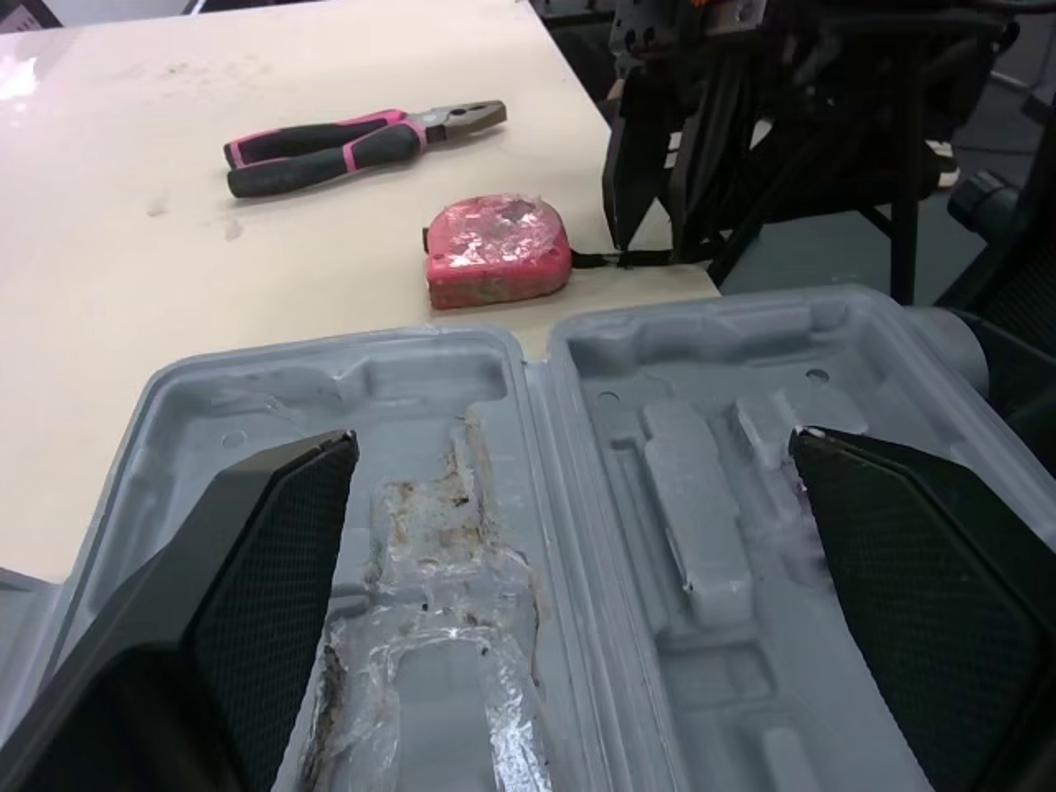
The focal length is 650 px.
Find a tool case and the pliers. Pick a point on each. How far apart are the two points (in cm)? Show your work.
Tool case: at (584, 594), depth ≈ 16.2 cm
Pliers: at (294, 157), depth ≈ 34.1 cm
Gap in the image plane ≈ 22.2 cm
Depth gap = 34.1 − 16.2 = 17.9 cm
Total distance = √(gap in the image plane² + depth gap²) = √(22.2² + 17.9²) = 28.5 cm
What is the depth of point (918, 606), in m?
0.071
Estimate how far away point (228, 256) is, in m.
0.300
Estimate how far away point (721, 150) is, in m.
0.241
